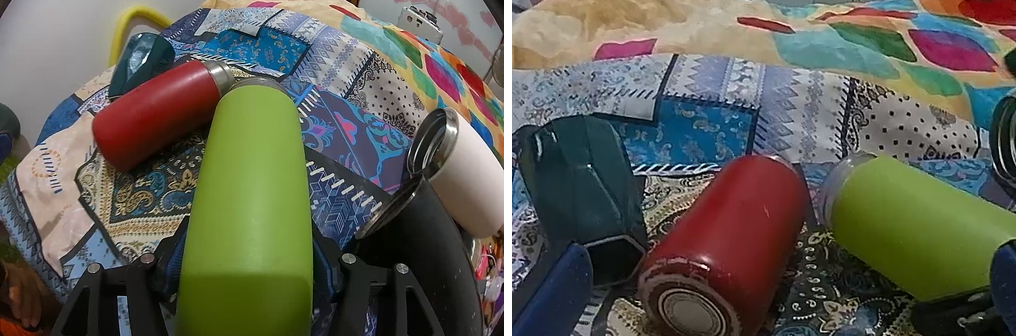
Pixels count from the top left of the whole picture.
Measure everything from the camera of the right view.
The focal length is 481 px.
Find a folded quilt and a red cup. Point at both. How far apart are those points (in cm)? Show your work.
Folded quilt: at (714, 25), depth ≈ 70.7 cm
Red cup: at (719, 259), depth ≈ 19.3 cm
Offset across the image ≈ 20.4 cm
Depth offset = 70.7 - 19.3 = 51.4 cm
Total distance = √(offset across the image² + depth offset²) = √(20.4² + 51.4²) = 55.3 cm
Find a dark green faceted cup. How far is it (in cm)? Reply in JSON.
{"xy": [583, 194], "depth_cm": 23.6}
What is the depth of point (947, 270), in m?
0.217
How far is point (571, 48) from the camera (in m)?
0.673
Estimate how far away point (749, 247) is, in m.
0.210
